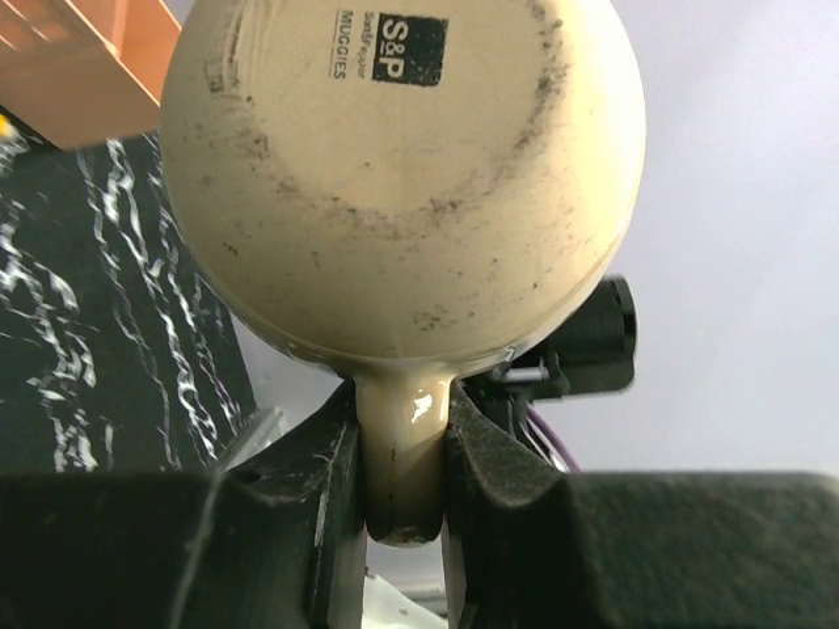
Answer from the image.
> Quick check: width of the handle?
1.7 cm.
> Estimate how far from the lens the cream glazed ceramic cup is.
8.7 cm.
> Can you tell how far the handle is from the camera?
10.0 cm.
